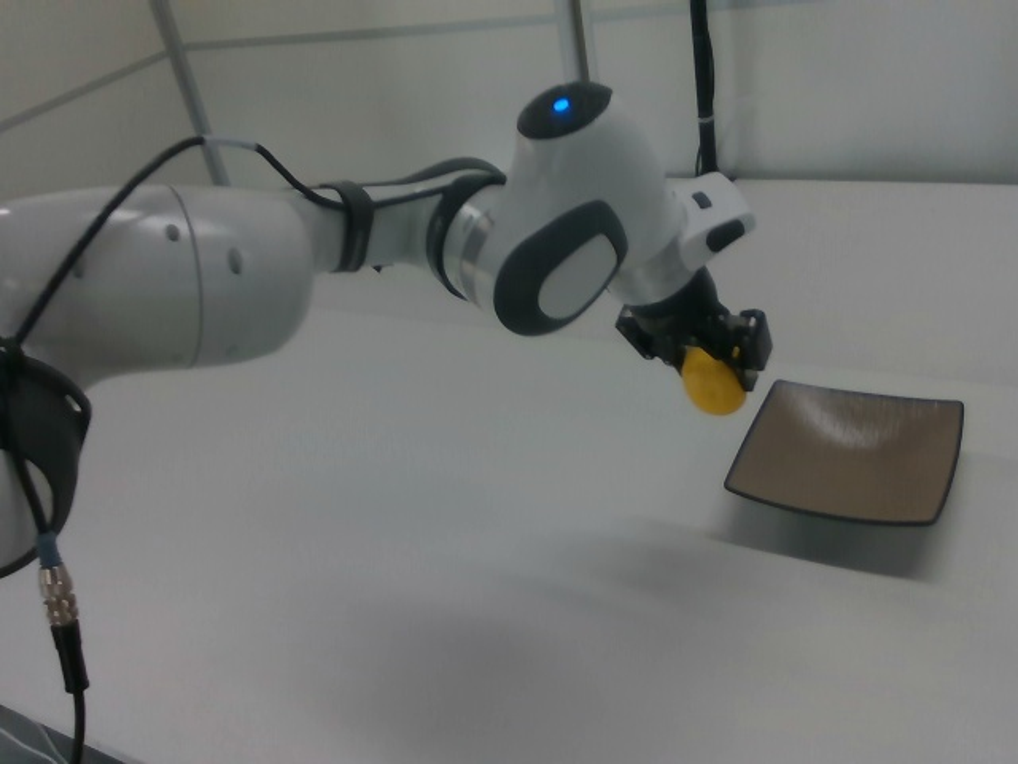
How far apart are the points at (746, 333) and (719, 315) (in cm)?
3.0
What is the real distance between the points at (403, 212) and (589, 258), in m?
0.152
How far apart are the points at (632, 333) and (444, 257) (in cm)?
24.0
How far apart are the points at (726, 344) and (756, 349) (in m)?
0.037
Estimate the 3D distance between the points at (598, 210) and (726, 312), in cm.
20.5
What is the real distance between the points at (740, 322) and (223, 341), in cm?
44.9
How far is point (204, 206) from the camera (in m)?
0.548
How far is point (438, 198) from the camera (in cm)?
73.8
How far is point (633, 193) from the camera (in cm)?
69.4
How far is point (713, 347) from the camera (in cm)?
84.8
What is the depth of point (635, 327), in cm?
89.2
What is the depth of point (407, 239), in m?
0.748
